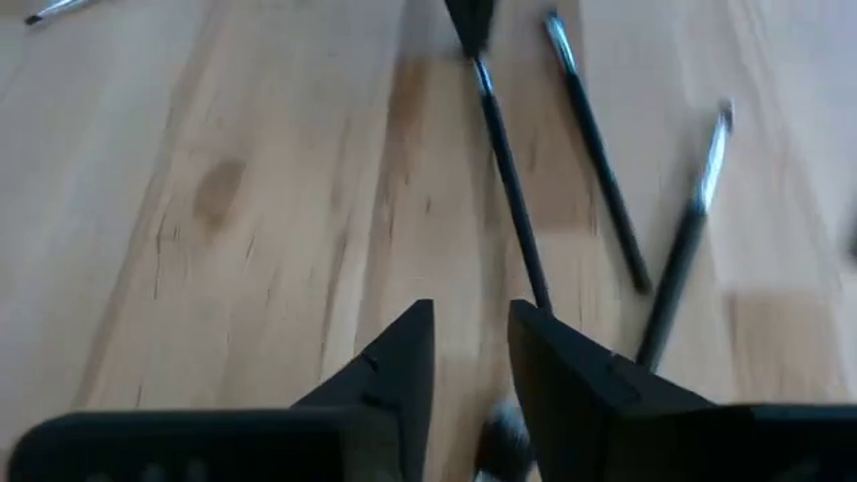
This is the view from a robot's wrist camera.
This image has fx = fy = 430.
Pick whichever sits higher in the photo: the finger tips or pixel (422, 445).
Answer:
The finger tips
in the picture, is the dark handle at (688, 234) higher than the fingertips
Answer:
Yes
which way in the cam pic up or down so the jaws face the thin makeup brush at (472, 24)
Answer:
Up
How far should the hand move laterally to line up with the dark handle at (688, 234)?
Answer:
Right 8.4 centimeters
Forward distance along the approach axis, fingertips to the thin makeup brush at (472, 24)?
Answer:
About 11.3 centimeters
